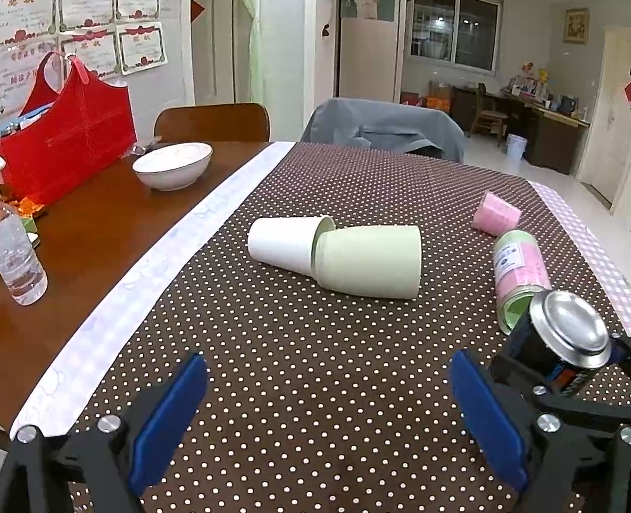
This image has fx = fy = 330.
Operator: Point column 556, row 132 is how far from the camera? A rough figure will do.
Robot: 2.87 meters.
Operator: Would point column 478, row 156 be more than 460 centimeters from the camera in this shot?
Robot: No.
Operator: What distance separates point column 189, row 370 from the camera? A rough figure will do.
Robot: 0.10 meters.
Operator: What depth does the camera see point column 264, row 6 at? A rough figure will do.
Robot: 1.82 meters.
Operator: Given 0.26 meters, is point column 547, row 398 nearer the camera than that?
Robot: Yes.
